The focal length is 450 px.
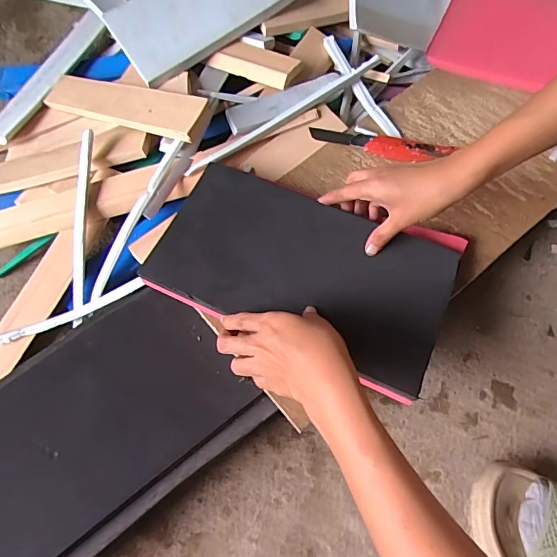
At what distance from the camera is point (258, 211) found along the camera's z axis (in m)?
0.455

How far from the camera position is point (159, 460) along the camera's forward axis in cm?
40.6

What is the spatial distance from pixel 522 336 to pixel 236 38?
19.56 inches

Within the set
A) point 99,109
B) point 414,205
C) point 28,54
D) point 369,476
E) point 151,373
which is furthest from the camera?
point 28,54

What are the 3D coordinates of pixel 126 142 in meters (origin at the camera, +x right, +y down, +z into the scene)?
(-0.186, -0.166, 0.540)

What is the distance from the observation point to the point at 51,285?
508mm

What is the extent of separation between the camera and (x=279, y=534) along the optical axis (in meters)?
0.428

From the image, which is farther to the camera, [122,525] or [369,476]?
[122,525]

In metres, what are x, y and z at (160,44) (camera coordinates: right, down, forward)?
(-0.150, -0.298, 0.567)

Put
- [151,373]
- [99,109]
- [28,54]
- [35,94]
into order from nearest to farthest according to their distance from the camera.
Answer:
[151,373], [99,109], [35,94], [28,54]

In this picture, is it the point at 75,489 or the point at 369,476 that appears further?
the point at 75,489

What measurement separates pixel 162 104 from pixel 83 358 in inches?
11.78

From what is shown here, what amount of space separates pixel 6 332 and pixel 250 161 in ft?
1.100

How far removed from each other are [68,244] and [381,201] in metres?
0.359

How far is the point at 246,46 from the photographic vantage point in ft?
1.853

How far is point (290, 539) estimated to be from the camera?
42.6 centimetres

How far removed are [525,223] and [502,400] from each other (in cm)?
19.2

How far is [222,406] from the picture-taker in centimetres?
41.8

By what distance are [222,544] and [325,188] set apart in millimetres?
381

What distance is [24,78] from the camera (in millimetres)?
657

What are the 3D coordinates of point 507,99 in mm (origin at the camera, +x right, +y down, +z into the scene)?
(279, -218, 549)

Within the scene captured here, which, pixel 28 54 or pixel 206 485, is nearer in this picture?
pixel 206 485

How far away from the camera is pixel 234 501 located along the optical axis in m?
0.440
